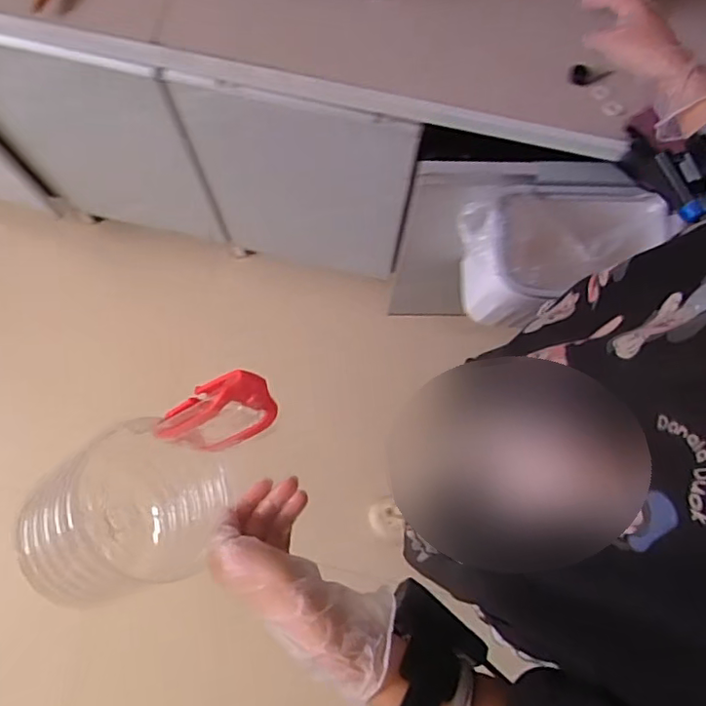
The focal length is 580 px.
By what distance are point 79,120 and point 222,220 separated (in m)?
0.32

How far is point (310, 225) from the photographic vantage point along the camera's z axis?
3.804 ft

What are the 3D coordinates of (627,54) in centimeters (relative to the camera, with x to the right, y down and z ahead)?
(25.0, -27.2, 52.6)

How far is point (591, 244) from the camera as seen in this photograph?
32.11 inches

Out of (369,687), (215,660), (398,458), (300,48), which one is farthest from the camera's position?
(215,660)

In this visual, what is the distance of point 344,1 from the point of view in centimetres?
78.6

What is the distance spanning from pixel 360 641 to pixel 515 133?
0.67m

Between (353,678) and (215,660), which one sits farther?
(215,660)

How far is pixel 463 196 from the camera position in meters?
0.84

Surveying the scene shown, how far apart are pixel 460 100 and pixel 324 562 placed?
1.01 m

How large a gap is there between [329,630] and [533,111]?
69.5cm

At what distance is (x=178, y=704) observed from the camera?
5.337 feet

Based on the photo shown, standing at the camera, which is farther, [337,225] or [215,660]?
[215,660]

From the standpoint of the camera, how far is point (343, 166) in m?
0.96

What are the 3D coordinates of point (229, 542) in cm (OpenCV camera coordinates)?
(-8.2, 12.5, 38.2)

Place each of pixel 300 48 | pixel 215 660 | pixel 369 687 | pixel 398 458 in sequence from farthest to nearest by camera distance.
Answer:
pixel 215 660, pixel 398 458, pixel 300 48, pixel 369 687

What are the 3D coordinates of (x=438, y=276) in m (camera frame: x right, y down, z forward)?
(0.171, -0.153, 1.156)

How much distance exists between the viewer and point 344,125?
0.85 m

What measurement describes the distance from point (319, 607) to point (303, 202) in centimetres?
85.4

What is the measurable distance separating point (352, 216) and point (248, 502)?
0.77m

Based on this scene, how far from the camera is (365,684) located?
343 mm

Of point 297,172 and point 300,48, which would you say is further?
point 297,172

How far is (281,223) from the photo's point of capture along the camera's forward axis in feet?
3.86
